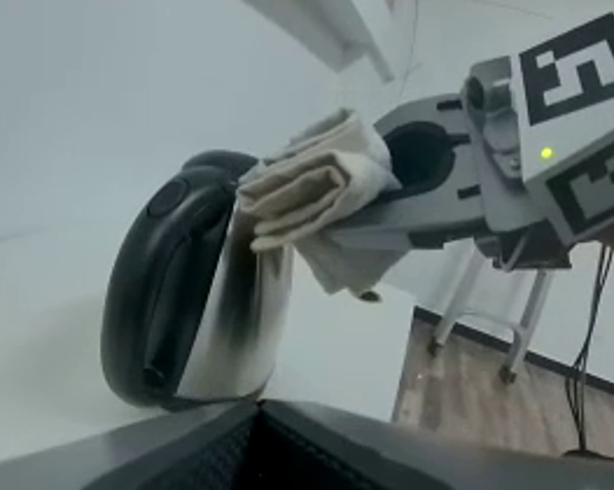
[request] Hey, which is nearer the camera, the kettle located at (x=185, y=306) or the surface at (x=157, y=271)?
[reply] The surface at (x=157, y=271).
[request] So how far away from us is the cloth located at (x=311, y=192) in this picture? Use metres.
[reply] Approximately 0.19 m.
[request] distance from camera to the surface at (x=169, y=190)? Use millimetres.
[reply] Approximately 206 mm.
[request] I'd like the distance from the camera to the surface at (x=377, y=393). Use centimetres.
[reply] Approximately 41 cm.
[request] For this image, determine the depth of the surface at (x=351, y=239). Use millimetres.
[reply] Approximately 210 mm.
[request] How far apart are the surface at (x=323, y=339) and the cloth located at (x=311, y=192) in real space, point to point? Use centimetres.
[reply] Approximately 33 cm.
